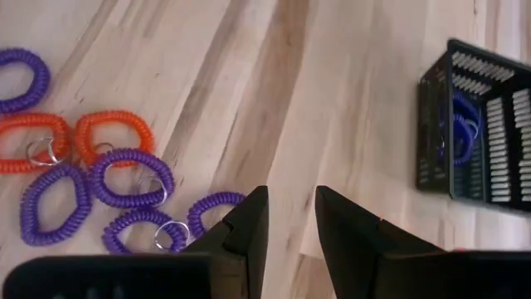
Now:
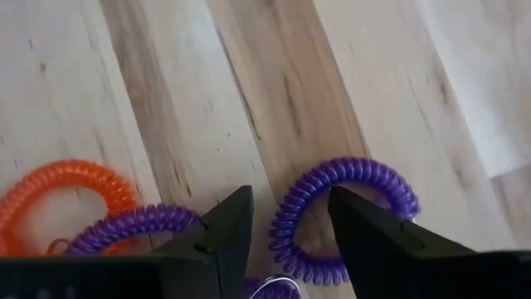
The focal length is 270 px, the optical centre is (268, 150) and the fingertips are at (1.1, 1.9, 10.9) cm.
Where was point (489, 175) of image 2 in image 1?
[300, 251]
